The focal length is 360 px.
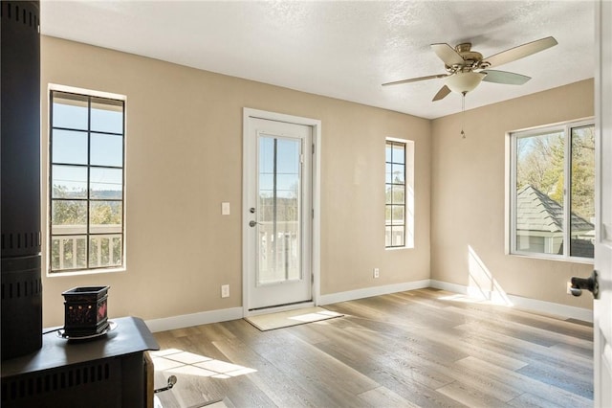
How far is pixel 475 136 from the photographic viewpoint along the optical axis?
495 cm

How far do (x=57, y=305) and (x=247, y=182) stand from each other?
1.99 meters

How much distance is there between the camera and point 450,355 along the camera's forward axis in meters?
2.94

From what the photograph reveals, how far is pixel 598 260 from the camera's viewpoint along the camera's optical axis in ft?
3.25

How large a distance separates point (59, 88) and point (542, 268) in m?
5.30

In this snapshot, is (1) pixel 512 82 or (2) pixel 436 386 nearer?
(2) pixel 436 386

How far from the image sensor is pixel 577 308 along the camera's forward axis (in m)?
3.88

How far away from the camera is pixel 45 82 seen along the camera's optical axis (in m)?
2.94

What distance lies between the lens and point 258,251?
4043 mm

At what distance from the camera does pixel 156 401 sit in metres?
1.96

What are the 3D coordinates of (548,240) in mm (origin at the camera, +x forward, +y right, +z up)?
(4281, 2886, -438)

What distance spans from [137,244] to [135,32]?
1.80 m

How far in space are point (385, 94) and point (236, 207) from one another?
7.41 ft

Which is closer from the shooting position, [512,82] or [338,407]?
[338,407]

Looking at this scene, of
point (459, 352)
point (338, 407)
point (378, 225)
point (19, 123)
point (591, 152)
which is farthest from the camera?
point (378, 225)

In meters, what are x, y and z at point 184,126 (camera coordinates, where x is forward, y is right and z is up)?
(3.53, -1.20, 0.75)

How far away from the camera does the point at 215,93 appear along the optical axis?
371 centimetres

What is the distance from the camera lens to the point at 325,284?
450 cm

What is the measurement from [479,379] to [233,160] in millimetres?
2909

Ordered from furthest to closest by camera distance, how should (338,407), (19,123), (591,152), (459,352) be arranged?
1. (591,152)
2. (459,352)
3. (338,407)
4. (19,123)

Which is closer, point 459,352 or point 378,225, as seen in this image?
point 459,352

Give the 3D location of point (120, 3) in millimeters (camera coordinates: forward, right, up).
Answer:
(2441, -1256, 1360)

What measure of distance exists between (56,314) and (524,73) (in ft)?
15.9
